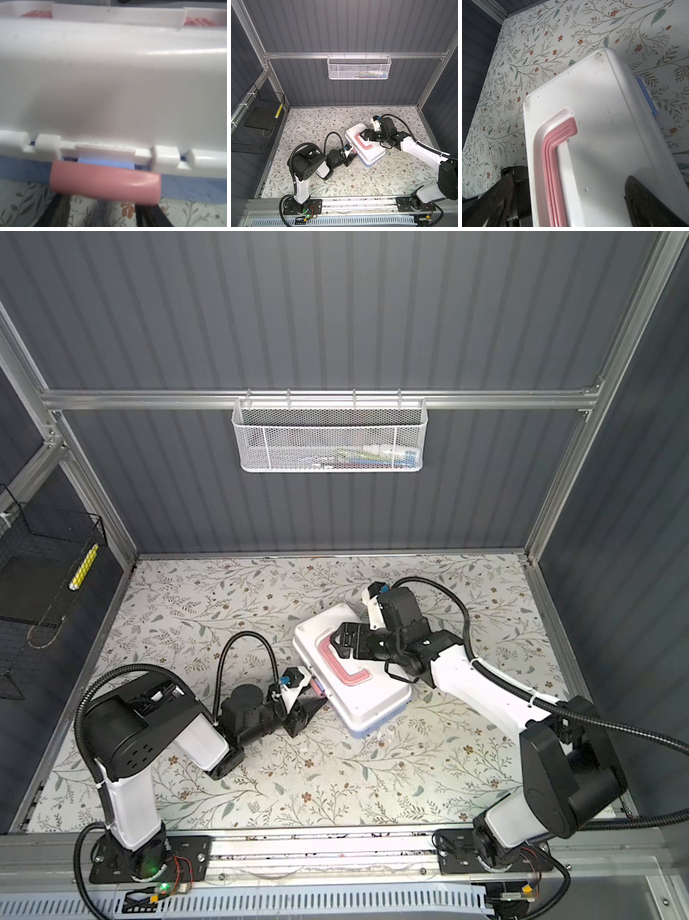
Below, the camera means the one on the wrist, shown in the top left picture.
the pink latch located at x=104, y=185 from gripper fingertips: 4 centimeters
